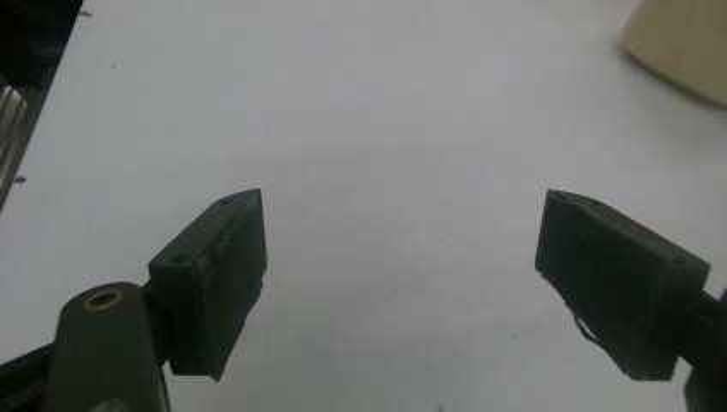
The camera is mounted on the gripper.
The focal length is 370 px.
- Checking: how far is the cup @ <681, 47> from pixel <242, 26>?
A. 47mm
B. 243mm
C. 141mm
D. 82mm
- B
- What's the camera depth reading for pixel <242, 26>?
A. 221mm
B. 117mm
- A
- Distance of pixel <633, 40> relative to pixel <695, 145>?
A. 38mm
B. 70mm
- B
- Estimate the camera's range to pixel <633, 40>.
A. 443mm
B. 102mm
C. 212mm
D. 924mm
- C
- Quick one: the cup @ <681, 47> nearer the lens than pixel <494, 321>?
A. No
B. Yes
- A
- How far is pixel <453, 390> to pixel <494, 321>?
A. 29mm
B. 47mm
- A
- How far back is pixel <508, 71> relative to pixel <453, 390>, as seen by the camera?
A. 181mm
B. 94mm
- B
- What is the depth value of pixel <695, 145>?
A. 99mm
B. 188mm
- B
